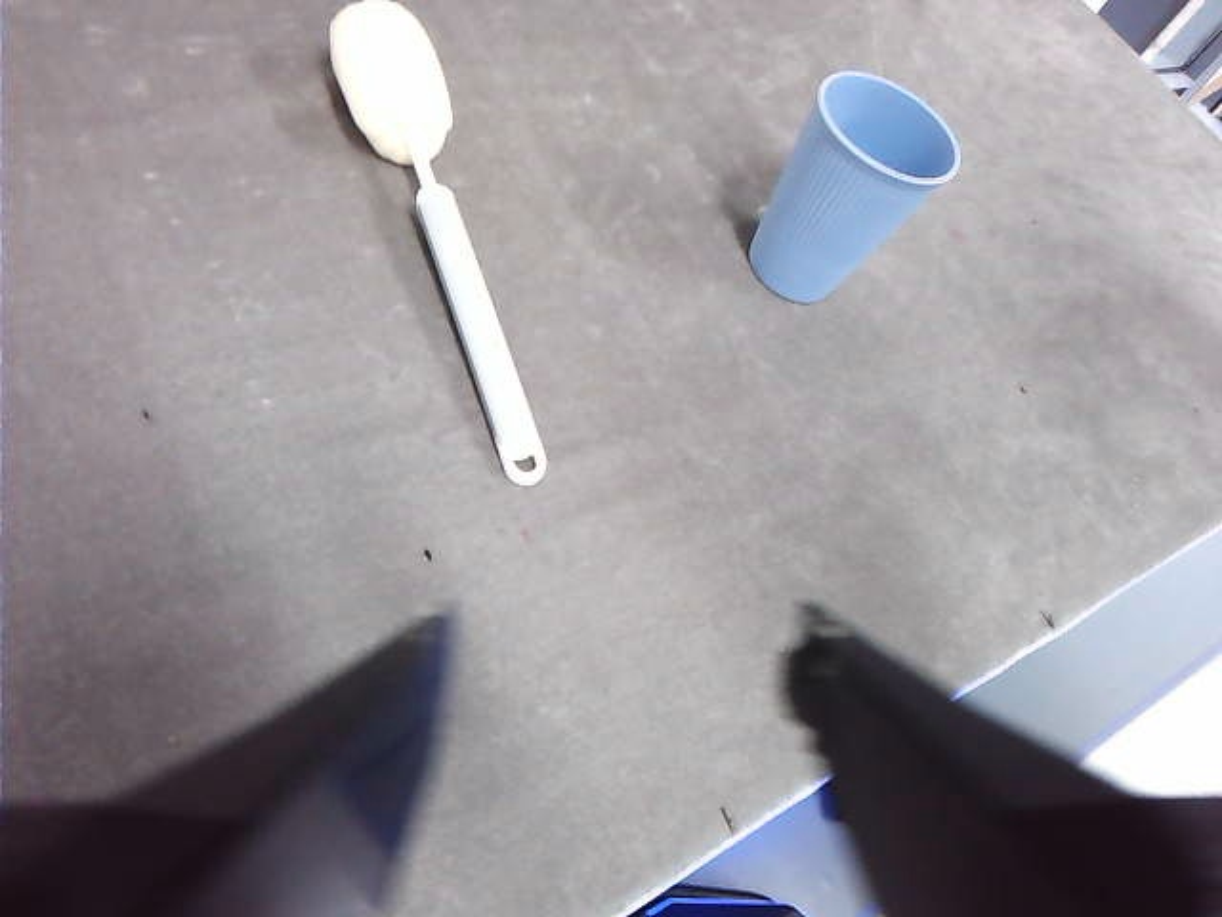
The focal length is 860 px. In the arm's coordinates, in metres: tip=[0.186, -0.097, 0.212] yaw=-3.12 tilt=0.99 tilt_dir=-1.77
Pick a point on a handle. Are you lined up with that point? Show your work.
Handle: at (520, 447)
Spot straight below the gripper: (437, 871)
Gap right in the image ≈ 0.015 m
Gap up in the image ≈ 0.171 m
Image right, in the arm's axes = (cos(yaw), sin(yaw)) = (cos(-3.12), sin(-3.12)) = (-1.000, -0.022)
Image up, in the arm's axes = (-sin(yaw), cos(yaw)) = (0.022, -1.000)
Move = gap right * image right + gap up * image up = 0.015 * (-1.000, -0.022) + 0.171 * (0.022, -1.000) = (-0.011, -0.171) m
New position = tip + move = (0.186, -0.097) + (-0.011, -0.171) = (0.175, -0.268) m
Length of the move = sqrt((-0.011)^2 + (-0.171)^2) = 0.171 m
Lined up (within 0.02 m)? 0.171 >= 0.02, so no
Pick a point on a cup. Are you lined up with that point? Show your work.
Cup: at (821, 205)
Spot straight below the gripper: (437, 871)
Gap right in the image ≈ 0.152 m
Gap up in the image ≈ 0.310 m
Image right, in the arm's axes = (cos(yaw), sin(yaw)) = (cos(-3.12), sin(-3.12)) = (-1.000, -0.022)
Image up, in the arm's axes = (-sin(yaw), cos(yaw)) = (0.022, -1.000)
Move = gap right * image right + gap up * image up = 0.152 * (-1.000, -0.022) + 0.310 * (0.022, -1.000) = (-0.145, -0.313) m
New position = tip + move = (0.186, -0.097) + (-0.145, -0.313) = (0.041, -0.410) m
Length of the move = sqrt((-0.145)^2 + (-0.313)^2) = 0.345 m
Lined up (within 0.02 m)? 0.345 >= 0.02, so no
